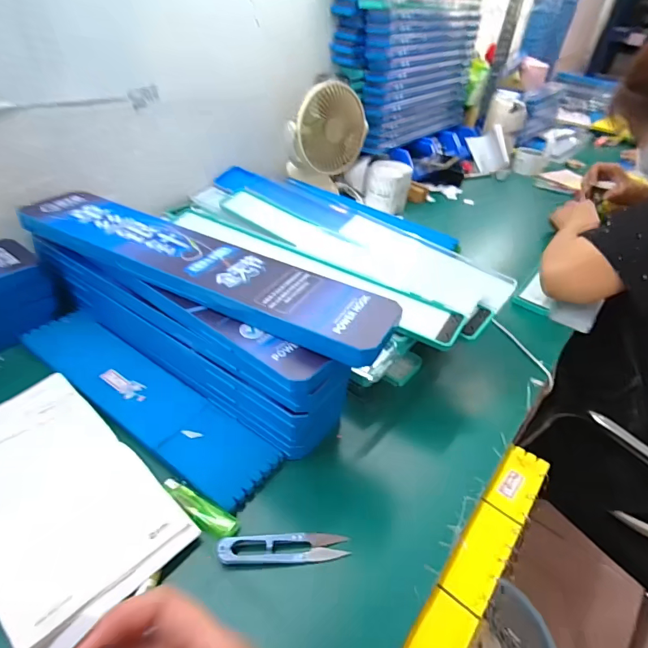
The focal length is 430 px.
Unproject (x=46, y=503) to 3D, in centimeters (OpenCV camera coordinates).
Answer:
(-27.8, 18.0, 42.6)

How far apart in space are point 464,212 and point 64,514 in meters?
0.997

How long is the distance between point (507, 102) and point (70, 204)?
127.3 cm

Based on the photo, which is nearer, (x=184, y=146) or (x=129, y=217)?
(x=129, y=217)

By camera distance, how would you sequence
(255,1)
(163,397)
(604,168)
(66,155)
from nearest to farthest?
1. (163,397)
2. (66,155)
3. (255,1)
4. (604,168)

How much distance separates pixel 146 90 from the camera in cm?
60.2

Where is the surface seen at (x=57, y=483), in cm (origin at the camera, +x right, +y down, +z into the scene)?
(-27.1, 16.3, 43.3)

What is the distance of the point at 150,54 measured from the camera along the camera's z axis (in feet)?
1.929

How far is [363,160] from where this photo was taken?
95.5cm

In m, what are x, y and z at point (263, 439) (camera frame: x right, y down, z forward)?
(-0.060, 0.116, 0.426)

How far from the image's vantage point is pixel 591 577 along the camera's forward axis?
109.7cm

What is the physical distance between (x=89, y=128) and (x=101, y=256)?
226mm

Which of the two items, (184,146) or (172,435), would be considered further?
(184,146)

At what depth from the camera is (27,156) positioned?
516 millimetres

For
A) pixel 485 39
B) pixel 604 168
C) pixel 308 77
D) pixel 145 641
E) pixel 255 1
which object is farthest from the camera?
pixel 485 39

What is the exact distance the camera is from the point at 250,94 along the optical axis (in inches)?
29.54

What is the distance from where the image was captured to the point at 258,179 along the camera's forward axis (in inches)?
29.95

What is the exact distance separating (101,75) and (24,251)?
0.246m

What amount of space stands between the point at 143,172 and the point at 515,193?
38.73 inches

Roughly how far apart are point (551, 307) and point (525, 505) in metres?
0.367

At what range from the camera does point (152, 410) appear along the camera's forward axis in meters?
0.439

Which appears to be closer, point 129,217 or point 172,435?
point 172,435

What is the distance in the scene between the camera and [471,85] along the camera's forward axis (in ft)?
3.985
